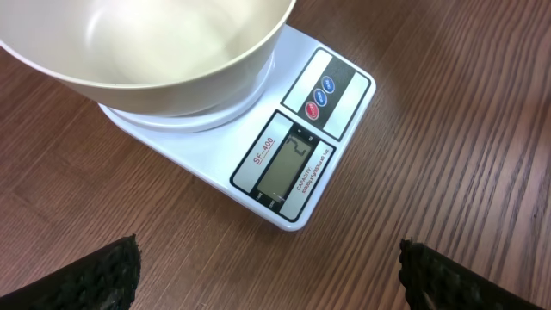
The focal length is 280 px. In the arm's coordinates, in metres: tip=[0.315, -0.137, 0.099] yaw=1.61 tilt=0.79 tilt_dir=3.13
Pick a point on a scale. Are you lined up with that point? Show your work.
Scale: at (296, 164)
Where the gripper would land if lowered vertically: (266, 254)
Offset right in the image ~ 0.021 m
Offset up in the image ~ 0.064 m
Image right, in the arm's axes = (cos(yaw), sin(yaw)) = (cos(1.61), sin(1.61)) = (-0.039, 0.999)
Image up, in the arm's axes = (-sin(yaw), cos(yaw)) = (-0.999, -0.039)
Move = offset right * image right + offset up * image up = 0.021 * (-0.039, 0.999) + 0.064 * (-0.999, -0.039) = (-0.065, 0.018) m
Goal = tip + move = (0.315, -0.137) + (-0.065, 0.018) = (0.250, -0.119) m
Length of the move = sqrt((-0.065)**2 + 0.018**2) = 0.067 m
Lined up (within 0.02 m)? 0.067 >= 0.02, so no
